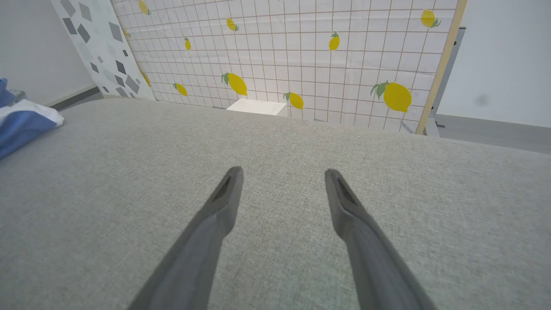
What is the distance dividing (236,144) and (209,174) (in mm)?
53

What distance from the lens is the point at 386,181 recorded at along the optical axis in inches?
6.60

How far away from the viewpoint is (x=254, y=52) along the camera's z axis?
77.0 cm

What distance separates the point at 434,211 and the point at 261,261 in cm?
12.0

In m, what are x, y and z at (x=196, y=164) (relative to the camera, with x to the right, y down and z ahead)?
(-0.075, 0.010, 0.205)

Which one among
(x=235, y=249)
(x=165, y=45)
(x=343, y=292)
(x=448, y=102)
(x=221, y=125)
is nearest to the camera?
(x=343, y=292)

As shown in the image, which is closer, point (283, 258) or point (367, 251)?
point (367, 251)

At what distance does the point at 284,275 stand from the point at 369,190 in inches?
3.53

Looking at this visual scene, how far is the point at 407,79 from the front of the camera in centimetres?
61.2

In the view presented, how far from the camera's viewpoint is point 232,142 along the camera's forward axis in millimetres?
235

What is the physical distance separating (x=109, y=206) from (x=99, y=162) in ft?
0.282

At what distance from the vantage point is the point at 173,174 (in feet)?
0.640

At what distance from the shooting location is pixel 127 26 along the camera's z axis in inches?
37.12

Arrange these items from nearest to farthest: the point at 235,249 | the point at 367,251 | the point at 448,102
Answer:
the point at 367,251 → the point at 235,249 → the point at 448,102

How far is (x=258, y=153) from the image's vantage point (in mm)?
213

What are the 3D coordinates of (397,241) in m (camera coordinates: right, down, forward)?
(0.074, 0.052, 0.125)

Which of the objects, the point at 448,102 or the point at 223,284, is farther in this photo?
the point at 448,102

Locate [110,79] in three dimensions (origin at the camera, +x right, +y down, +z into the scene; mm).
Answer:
(-988, -453, 1252)

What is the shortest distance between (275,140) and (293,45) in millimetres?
580

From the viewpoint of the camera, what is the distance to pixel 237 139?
23.9 centimetres

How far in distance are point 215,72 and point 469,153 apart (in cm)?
89.5

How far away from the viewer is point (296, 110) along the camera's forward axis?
841 millimetres
